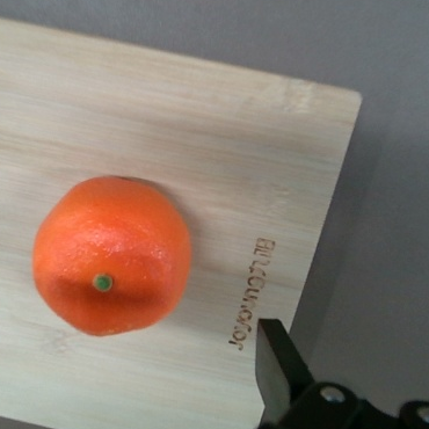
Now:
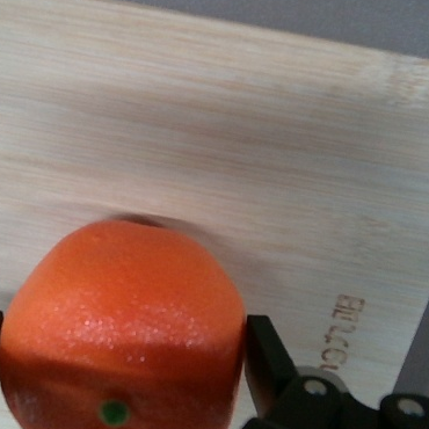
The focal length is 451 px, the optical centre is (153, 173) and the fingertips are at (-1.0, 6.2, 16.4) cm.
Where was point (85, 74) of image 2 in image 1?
[90, 86]
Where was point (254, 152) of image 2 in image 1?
[199, 139]
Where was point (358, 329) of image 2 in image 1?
[272, 263]
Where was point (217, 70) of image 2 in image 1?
[175, 85]
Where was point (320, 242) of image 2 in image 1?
[243, 201]
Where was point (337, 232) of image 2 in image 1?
[255, 194]
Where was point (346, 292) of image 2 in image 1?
[262, 236]
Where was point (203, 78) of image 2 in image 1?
[166, 90]
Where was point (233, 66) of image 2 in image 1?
[185, 83]
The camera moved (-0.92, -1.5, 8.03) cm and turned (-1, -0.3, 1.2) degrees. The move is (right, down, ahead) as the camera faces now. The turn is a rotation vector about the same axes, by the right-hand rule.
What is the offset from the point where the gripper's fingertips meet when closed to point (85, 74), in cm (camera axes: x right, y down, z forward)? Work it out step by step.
In image 1: (90, 86)
Lens distortion: small
Corrected for the turn = (90, 86) rotated by (1, 0.3, -1.2) degrees = (90, 79)
Parallax in x = 90 − 85 = 5 px, too small to triangulate
Depth ≈ 14.8 cm
Right of the camera = (x − centre x) × depth / focal length = (85 − 153) × 14.8 / 451 = -2.2 cm
Down from the camera = (y − centre y) × depth / focal length = (74 − 173) × 14.8 / 451 = -3.2 cm
From the fingertips = (right, down, depth) − fingertips = (-2.2, -3.2, 14.8) − (-1.0, 6.2, 16.4) = (-1.2, -9.4, -1.6) cm
Is that point where the fingertips would close? no
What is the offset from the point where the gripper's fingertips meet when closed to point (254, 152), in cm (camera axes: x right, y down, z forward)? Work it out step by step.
In image 1: (199, 139)
Lens distortion: small
Corrected for the turn = (199, 139) rotated by (1, 0.3, -1.2) degrees = (201, 130)
Parallax in x = 201 − 254 = -53 px
Pixels from centre = 201 − 153 = 48 px
Depth = (focal length × move right − pixels from centre × move ahead) / parallax = (451 × (-0.92) − 48 × 8.03) / (-53) = (-414.92 − 385.44) / (-53) = -800.36 / (-53) = 15.1 cm
Right of the camera = (x − centre x) × depth / focal length = (254 − 153) × 15.1 / 451 = 3.4 cm
Down from the camera = (y − centre y) × depth / focal length = (152 − 173) × 15.1 / 451 = -0.7 cm
From the fingertips = (right, down, depth) − fingertips = (3.4, -0.7, 15.1) − (-1.0, 6.2, 16.4) = (4.4, -6.9, -1.3) cm
Is that point where the fingertips would close? no
